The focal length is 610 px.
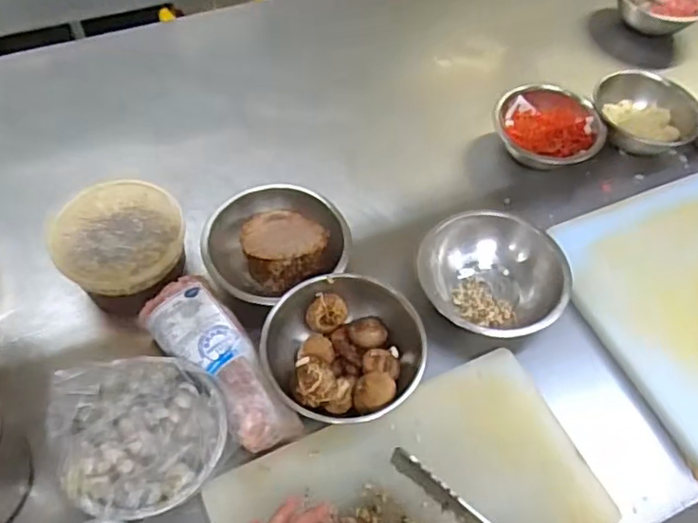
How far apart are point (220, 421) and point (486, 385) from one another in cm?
29.3

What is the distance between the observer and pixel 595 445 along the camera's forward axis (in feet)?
2.339

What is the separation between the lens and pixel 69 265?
662 millimetres

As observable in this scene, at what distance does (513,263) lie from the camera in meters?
0.752

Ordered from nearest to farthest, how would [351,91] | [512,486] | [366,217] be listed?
[512,486], [366,217], [351,91]

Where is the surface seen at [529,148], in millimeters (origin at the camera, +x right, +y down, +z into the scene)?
(255, -160, 861)

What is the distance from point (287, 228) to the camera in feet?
2.421

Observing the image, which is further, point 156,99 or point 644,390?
point 156,99

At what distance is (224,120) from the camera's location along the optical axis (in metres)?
0.902

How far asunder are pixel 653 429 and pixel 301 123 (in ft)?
2.001

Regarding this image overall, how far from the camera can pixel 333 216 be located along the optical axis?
76.1 cm

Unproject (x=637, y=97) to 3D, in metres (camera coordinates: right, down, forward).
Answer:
(0.430, -0.245, 0.906)

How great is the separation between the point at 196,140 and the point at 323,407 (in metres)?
0.459

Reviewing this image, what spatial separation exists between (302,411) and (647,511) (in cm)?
36.5

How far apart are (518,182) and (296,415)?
1.536 ft

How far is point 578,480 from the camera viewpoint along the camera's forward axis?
0.623 metres

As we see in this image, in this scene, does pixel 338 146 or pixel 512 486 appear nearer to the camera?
pixel 512 486

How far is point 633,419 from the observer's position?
0.695 metres

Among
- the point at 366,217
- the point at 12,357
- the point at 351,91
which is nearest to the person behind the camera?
the point at 12,357

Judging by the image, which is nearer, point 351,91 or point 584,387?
point 584,387

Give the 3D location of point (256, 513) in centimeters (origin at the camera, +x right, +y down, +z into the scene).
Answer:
(-8.9, 24.3, 58.5)

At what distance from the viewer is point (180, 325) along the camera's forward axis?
2.175 ft

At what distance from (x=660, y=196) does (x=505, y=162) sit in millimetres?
210
